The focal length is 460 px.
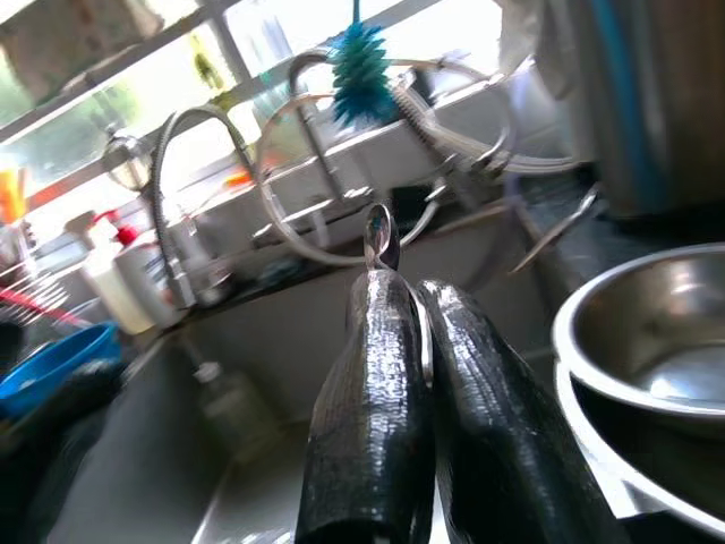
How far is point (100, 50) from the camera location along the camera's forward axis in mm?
629

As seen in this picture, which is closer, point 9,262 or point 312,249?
point 312,249

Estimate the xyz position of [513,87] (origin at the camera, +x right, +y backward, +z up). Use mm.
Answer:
(180, -537, 212)

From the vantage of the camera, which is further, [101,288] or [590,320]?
[101,288]

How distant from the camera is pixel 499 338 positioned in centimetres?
7.2

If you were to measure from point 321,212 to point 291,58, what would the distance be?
20.4 cm

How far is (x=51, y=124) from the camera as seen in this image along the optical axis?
69.7 centimetres

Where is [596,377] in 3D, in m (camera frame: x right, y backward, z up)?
(0.099, -0.190, -0.048)

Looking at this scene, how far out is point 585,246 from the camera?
0.375 m

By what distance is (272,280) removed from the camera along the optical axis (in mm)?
655

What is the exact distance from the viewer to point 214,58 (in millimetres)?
613

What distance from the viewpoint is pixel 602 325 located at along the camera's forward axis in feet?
0.767

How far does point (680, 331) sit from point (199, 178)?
0.686 meters

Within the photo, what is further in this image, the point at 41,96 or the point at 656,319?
the point at 41,96

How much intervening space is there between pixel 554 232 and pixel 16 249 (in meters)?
0.803

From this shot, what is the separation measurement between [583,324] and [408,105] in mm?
273

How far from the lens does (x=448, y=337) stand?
0.235 feet

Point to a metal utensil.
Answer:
(380,234)
